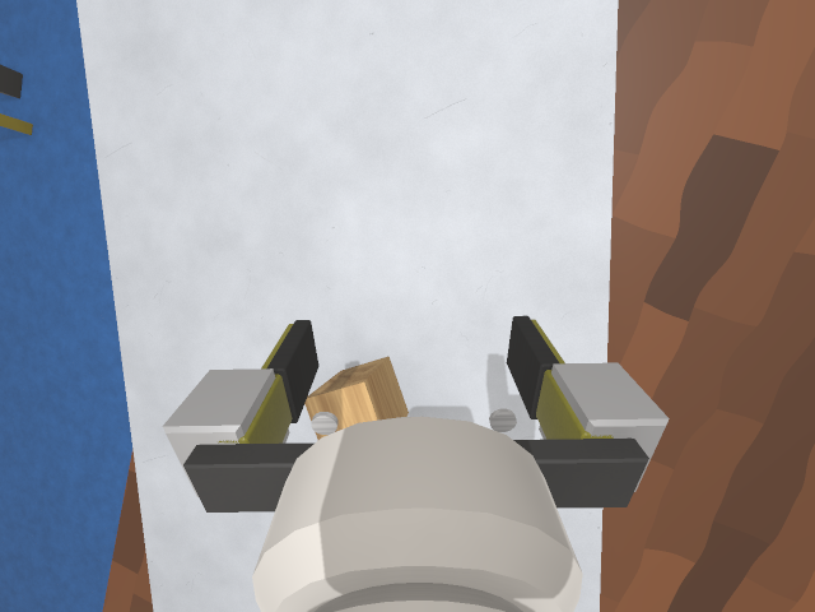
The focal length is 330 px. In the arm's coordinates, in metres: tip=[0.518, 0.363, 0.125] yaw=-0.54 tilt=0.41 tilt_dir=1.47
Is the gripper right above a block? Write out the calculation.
Block: at (359, 395)
Spot straight below the gripper: (433, 316)
Offset right in the picture: about -0.029 m
Offset up in the picture: about -0.031 m
Picture right, in the arm's axes = (cos(yaw), sin(yaw)) = (cos(-0.54), sin(-0.54)) = (0.858, -0.514)
Picture up, in the arm's axes = (-sin(yaw), cos(yaw)) = (0.514, 0.858)
Move = offset right * picture right + offset up * picture up = -0.029 * (0.858, -0.514) + (-0.031) * (0.514, 0.858) = (-0.041, -0.012) m
Goal = tip + move = (0.518, 0.363) + (-0.041, -0.012) = (0.477, 0.351) m
Length of the move = sqrt((-0.041)^2 + (-0.012)^2) = 0.043 m
Lined up (within 0.02 m)? 0.043 >= 0.02, so no
